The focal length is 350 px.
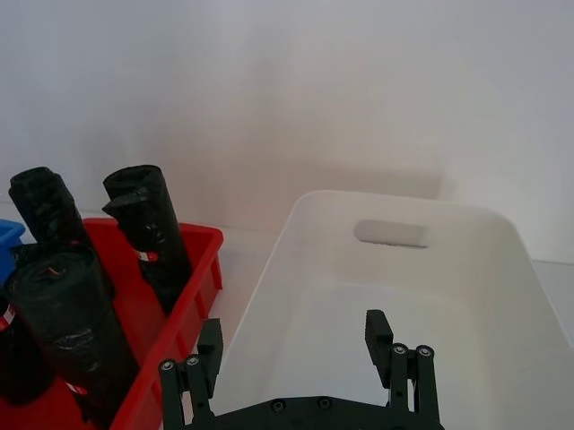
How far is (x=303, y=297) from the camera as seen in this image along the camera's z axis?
0.378 m

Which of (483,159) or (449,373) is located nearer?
(449,373)

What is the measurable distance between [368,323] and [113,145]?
431 millimetres

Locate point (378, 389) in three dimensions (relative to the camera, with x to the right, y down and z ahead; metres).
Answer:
(0.081, 0.152, 0.305)

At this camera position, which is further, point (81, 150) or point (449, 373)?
point (81, 150)

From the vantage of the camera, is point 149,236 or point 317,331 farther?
point 317,331

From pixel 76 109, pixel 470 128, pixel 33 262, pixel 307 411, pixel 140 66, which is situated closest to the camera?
pixel 307 411

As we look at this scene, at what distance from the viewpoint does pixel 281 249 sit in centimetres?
29.8

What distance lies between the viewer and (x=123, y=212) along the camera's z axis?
288mm

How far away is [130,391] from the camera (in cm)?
24.0

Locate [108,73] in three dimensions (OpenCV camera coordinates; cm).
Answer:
(-20.5, -16.4, 40.6)

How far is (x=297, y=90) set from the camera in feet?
1.220

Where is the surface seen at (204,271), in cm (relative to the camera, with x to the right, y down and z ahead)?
(-7.6, 5.4, 33.4)

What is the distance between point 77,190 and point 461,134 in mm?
525

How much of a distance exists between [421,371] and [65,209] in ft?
1.039

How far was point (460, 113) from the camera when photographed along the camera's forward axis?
348 mm

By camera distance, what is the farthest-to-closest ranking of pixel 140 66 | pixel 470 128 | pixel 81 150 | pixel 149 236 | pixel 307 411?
1. pixel 81 150
2. pixel 140 66
3. pixel 470 128
4. pixel 149 236
5. pixel 307 411

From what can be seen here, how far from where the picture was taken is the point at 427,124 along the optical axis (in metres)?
0.361

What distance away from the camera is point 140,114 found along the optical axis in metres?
0.431

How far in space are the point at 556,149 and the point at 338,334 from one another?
0.283 meters

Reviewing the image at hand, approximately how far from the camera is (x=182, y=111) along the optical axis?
0.416 meters

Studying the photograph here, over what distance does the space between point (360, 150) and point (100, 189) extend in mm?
382

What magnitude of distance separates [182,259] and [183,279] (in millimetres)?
21
